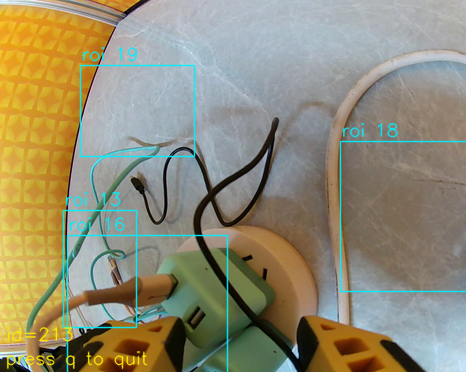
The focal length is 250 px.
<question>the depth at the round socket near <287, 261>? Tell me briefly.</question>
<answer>The depth is 12.3 cm.</answer>
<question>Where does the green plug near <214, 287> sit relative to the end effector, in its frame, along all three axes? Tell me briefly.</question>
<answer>1.2 cm left, 0.3 cm up and 1.6 cm forward from the fingertips.</answer>
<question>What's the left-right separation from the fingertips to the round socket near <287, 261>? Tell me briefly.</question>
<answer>That's 2.5 cm right.</answer>
